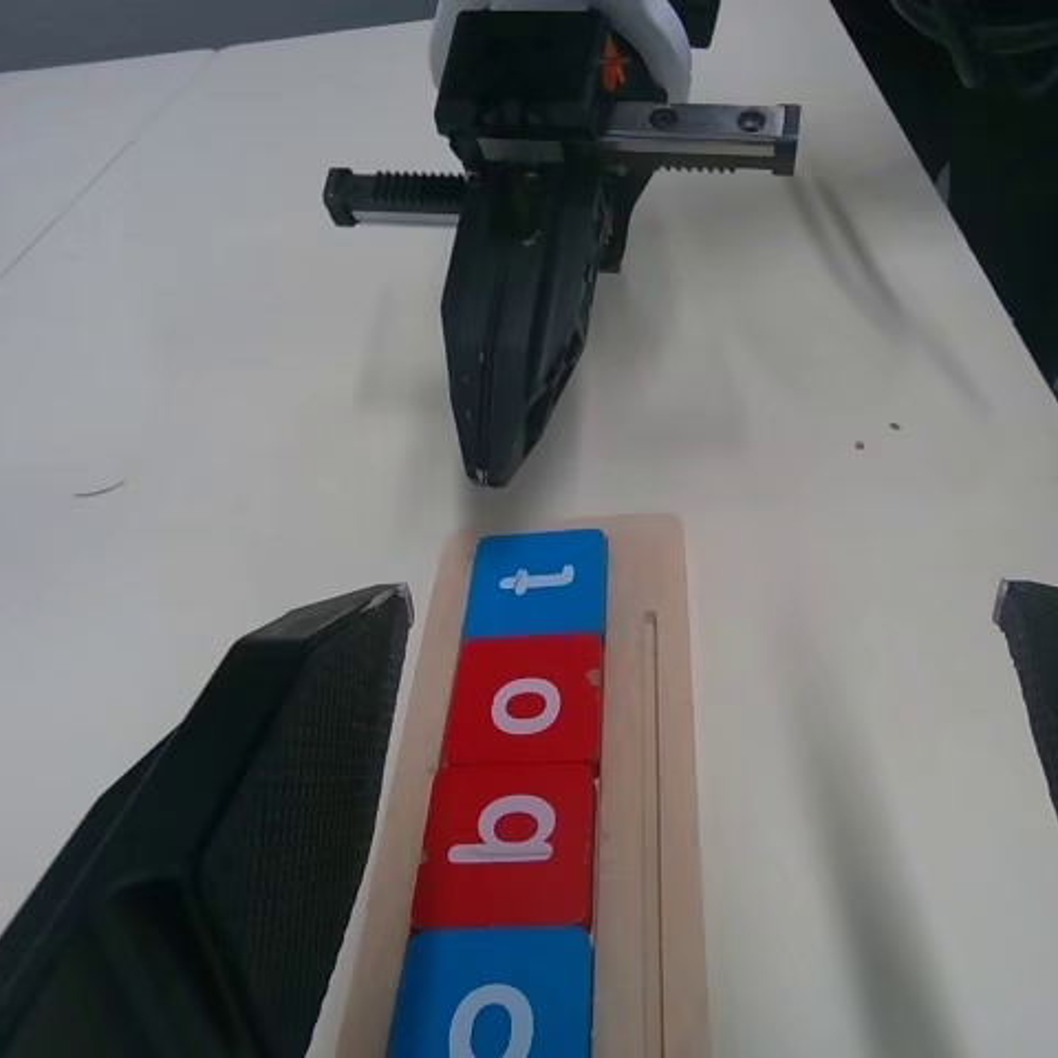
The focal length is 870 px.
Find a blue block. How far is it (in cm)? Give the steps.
Pixel: (481, 990)
Edges: (400, 992), (591, 992)
Apparent size = 591 - 400 = 191 px
True size ≈ 3.3 cm
Distance from the camera = focal length × true size / apparent size = 870 × 3.3 / 191 = 15.0 cm
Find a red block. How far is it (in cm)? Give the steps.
Pixel: (510, 836)
Edges: (423, 847), (592, 845)
Apparent size = √((592 - 423)² + (847 - 845)²) = 169 px
True size ≈ 3.2 cm
Distance from the camera = focal length × true size / apparent size = 870 × 3.2 / 169 = 16.5 cm
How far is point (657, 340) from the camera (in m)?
0.28
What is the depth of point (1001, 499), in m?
0.22
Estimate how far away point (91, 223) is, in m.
0.39
